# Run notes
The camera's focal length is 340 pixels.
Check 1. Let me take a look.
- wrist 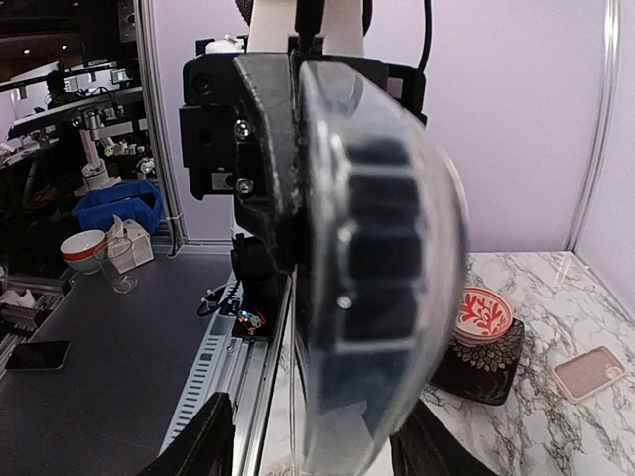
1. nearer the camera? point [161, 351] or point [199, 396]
Point [199, 396]
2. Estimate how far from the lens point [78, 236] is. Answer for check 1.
Roughly 69.3 cm
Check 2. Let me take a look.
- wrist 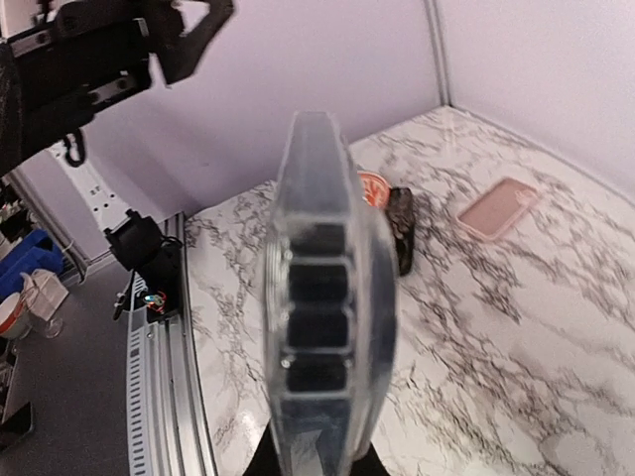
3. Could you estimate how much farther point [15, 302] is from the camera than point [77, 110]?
Roughly 43.7 cm
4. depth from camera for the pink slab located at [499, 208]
Roughly 47.9 cm
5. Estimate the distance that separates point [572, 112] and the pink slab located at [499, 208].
Roughly 26.0 cm
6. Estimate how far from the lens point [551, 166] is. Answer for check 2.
Roughly 50.8 cm
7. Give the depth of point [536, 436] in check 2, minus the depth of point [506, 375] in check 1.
-16.5 cm
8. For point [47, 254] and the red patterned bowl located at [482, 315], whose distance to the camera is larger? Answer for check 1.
Point [47, 254]
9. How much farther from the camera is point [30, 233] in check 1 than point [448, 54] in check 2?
167.5 cm
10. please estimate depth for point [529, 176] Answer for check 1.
Roughly 68.8 cm
